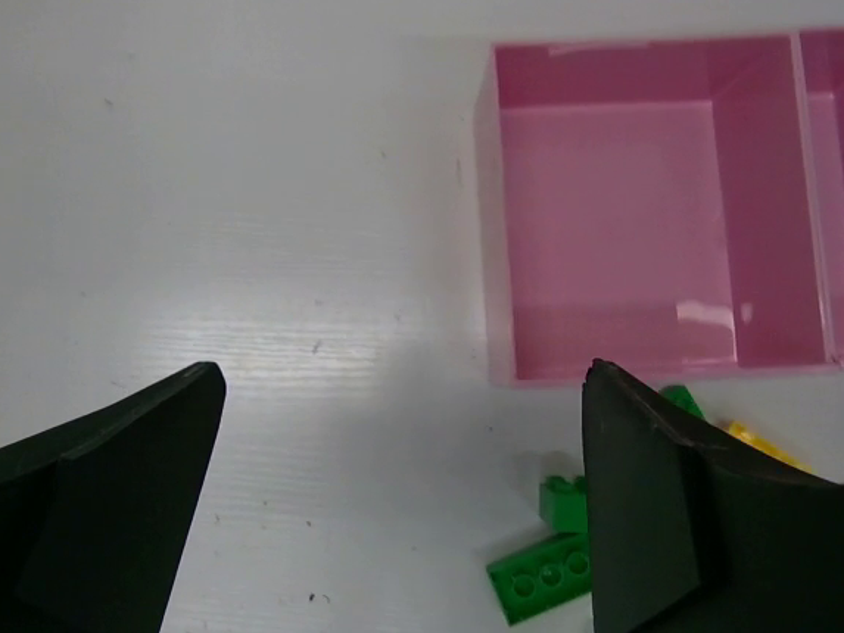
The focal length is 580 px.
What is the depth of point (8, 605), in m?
0.079
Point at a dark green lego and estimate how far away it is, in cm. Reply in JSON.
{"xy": [544, 574], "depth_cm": 31.2}
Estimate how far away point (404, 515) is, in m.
0.324
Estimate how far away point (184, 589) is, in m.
0.319
